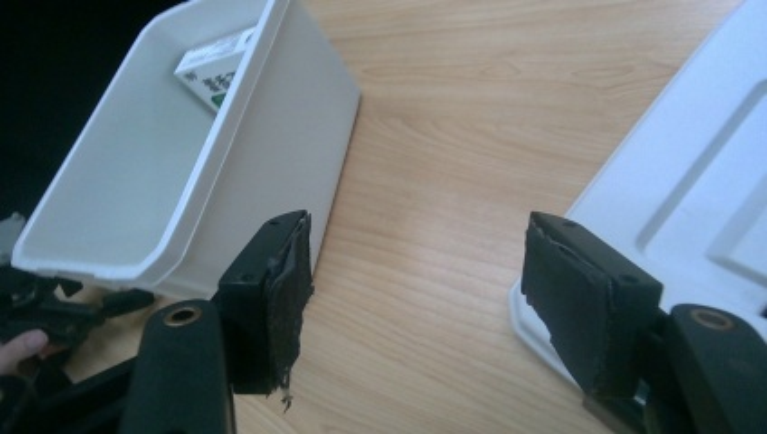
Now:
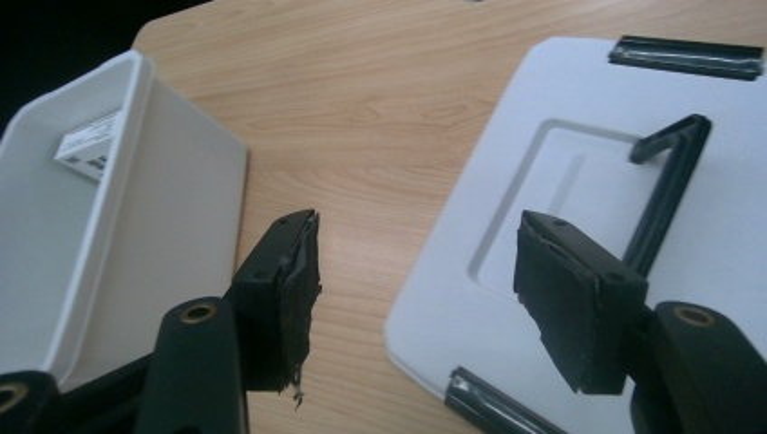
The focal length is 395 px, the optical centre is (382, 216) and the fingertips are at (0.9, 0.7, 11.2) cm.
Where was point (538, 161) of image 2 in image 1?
[742, 131]
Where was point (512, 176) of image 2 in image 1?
[705, 144]
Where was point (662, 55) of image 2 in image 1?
out of view
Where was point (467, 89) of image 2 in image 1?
[635, 49]
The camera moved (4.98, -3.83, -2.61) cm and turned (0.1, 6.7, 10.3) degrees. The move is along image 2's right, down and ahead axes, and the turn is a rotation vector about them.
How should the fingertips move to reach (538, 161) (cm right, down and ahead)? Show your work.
In image 1: (742, 131)
Lens distortion: small
Corrected for the turn = (742, 131) rotated by (-0.1, -6.7, -10.3) degrees = (647, 86)
Shift in x = 647 - 538 = 109 px
Pixels from centre = 647 - 382 = 265 px
Depth = (focal length * move right - pixels from centre * move ahead) / shift = (395 * 4.98 - 265 * (-2.61)) / 109 = (1967.1 - (-691.65)) / 109 = 2658.75 / 109 = 24.4 cm
Right of the camera = (x - centre x) * depth / focal length = (538 - 382) * 24.4 / 395 = 9.6 cm
Down from the camera = (y - centre y) * depth / focal length = (161 - 216) * 24.4 / 395 = -3.4 cm
Offset = (right, down, depth) - fingertips = (9.6, -3.4, 24.4) - (0.9, 0.7, 11.2) = (8.7, -4.1, 13.2) cm
Would closing now pinch that exact spot? no
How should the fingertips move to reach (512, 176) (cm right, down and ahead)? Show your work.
In image 1: (705, 144)
Lens distortion: small
Corrected for the turn = (705, 144) rotated by (-0.1, -6.7, -10.3) degrees = (618, 102)
Shift in x = 618 - 512 = 106 px
Pixels from centre = 618 - 382 = 236 px
Depth = (focal length * move right - pixels from centre * move ahead) / shift = (395 * 4.98 - 236 * (-2.61)) / 106 = (1967.1 - (-615.96)) / 106 = 2583.06 / 106 = 24.4 cm
Right of the camera = (x - centre x) * depth / focal length = (512 - 382) * 24.4 / 395 = 8.0 cm
Down from the camera = (y - centre y) * depth / focal length = (176 - 216) * 24.4 / 395 = -2.5 cm
Offset = (right, down, depth) - fingertips = (8.0, -2.5, 24.4) - (0.9, 0.7, 11.2) = (7.1, -3.2, 13.2) cm
Would closing now pinch that exact spot? no
